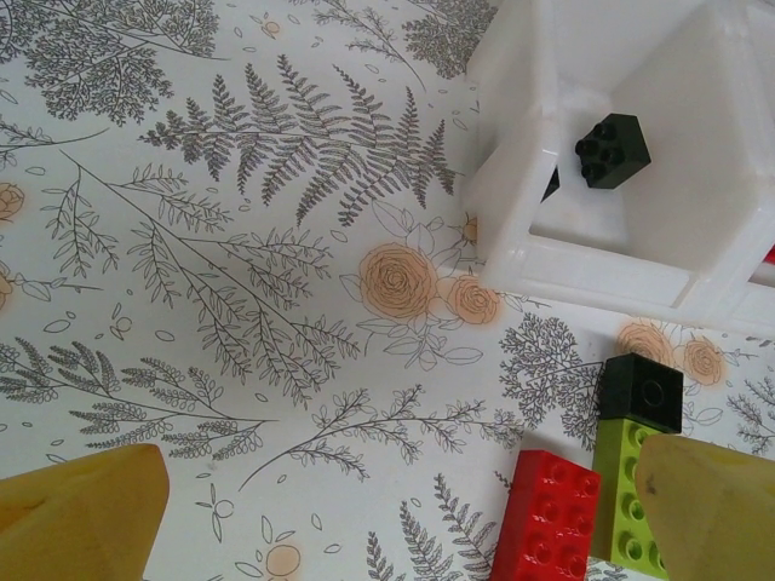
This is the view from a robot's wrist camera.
Judged from the camera's view, is the sentence 'the green brick near [623, 541] is not on the gripper's right' true or false?

false

Would you be wrong to say the green brick near [623, 541] is in neither the centre nor the right of the picture?

yes

Relative to the gripper, which way, right or left in the camera view, is the black cube near [642, 390]'s sideways misalignment?

right

